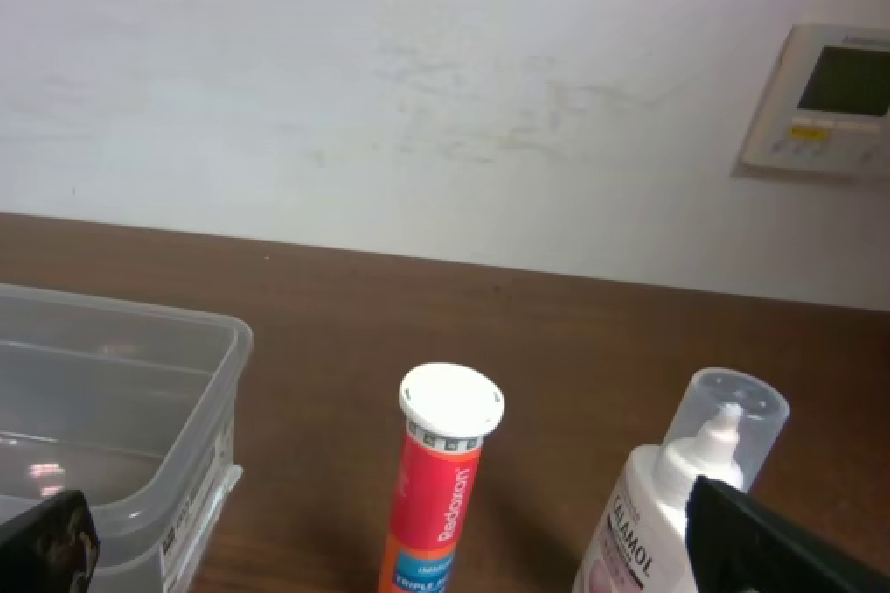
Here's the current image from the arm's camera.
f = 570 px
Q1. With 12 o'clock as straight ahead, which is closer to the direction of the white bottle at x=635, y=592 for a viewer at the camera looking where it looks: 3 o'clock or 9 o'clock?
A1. 3 o'clock.

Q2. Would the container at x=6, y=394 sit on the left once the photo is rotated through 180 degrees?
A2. No.

